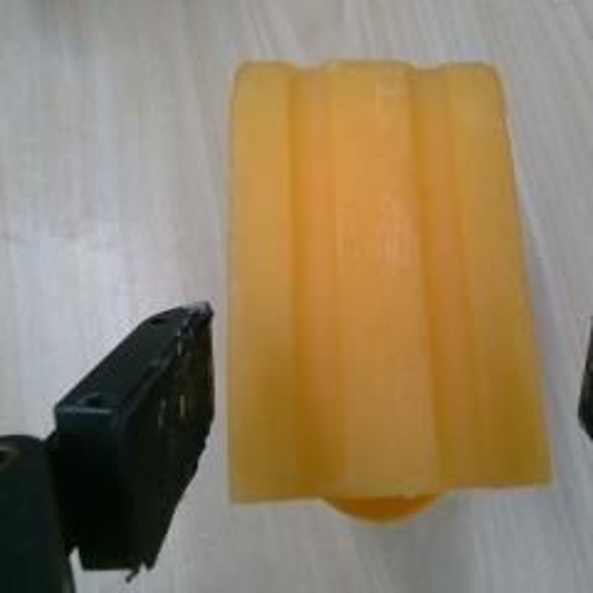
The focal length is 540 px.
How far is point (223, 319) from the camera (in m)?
0.209
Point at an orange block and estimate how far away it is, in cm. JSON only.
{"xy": [386, 399], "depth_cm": 11.9}
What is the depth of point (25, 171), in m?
0.217
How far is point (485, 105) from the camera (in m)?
0.139
